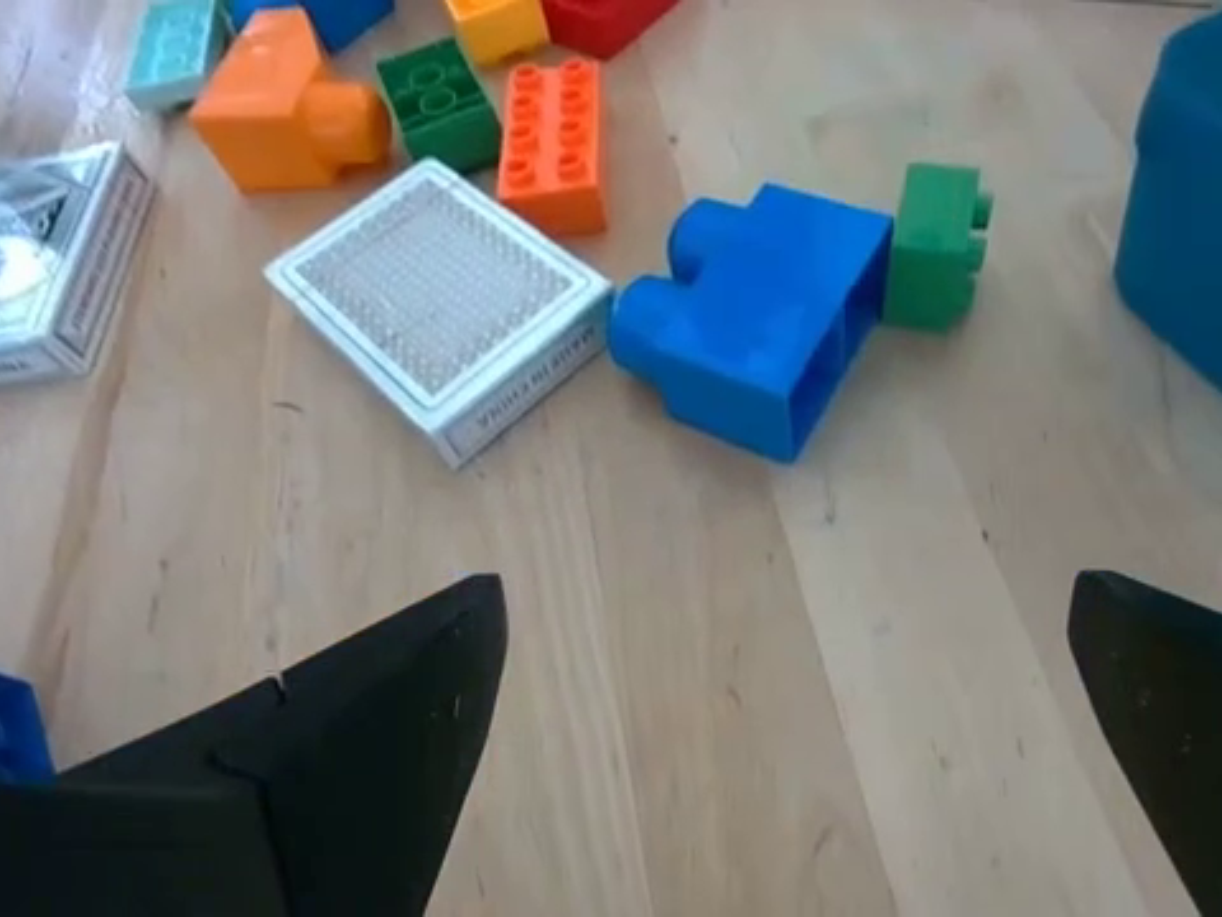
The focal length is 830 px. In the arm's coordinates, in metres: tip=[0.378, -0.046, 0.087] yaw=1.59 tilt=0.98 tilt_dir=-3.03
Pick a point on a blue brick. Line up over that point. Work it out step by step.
Blue brick: pixel (749, 322)
Where the gripper would land: (807, 769)
Error right in the picture ≈ -0.006 m
Error up in the picture ≈ 0.095 m
Picture right, in the arm's axes = (cos(yaw), sin(yaw)) = (cos(1.59), sin(1.59)) = (-0.019, 1.000)
Picture up, in the arm's axes = (-sin(yaw), cos(yaw)) = (-1.000, -0.019)
Move = error right × picture right + error up × picture up = -0.006 × (-0.019, 1.000) + 0.095 × (-1.000, -0.019) = (-0.095, -0.008) m
New position = tip + move = (0.378, -0.046) + (-0.095, -0.008) = (0.283, -0.054) m
Distance to move = √((-0.095)² + (-0.008)²) = 0.095 m
Lined up already (within 0.02 m)? 0.095 ≥ 0.02, so no
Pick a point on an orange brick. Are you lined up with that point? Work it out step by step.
Orange brick: pixel (551, 131)
Where the gripper would land: (807, 769)
Error right in the picture ≈ -0.068 m
Error up in the picture ≈ 0.192 m
Picture right, in the arm's axes = (cos(yaw), sin(yaw)) = (cos(1.59), sin(1.59)) = (-0.019, 1.000)
Picture up, in the arm's axes = (-sin(yaw), cos(yaw)) = (-1.000, -0.019)
Move = error right × picture right + error up × picture up = -0.068 × (-0.019, 1.000) + 0.192 × (-1.000, -0.019) = (-0.191, -0.072) m
New position = tip + move = (0.378, -0.046) + (-0.191, -0.072) = (0.187, -0.118) m
Distance to move = √((-0.191)² + (-0.072)²) = 0.204 m
Lined up (within 0.02 m)? 0.204 ≥ 0.02, so no
